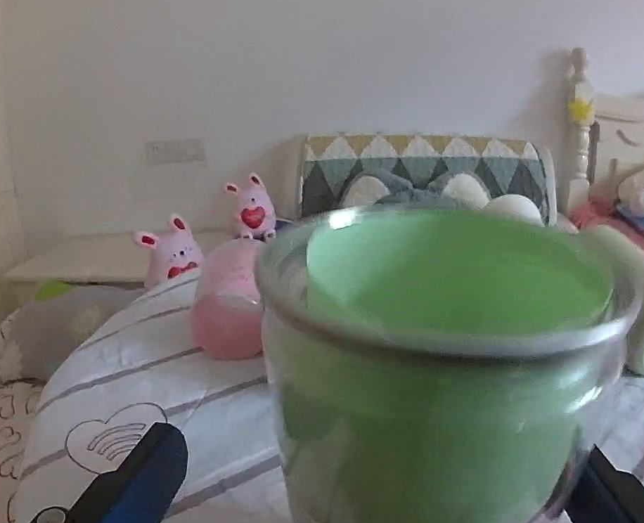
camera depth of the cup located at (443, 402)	5 centimetres
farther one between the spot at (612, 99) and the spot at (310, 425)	The spot at (612, 99)
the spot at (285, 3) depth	119 centimetres
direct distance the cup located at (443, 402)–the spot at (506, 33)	134 centimetres
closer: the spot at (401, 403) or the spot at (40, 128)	The spot at (401, 403)
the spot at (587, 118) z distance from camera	103 centimetres
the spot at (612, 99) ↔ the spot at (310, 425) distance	139 centimetres
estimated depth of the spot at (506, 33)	107 centimetres
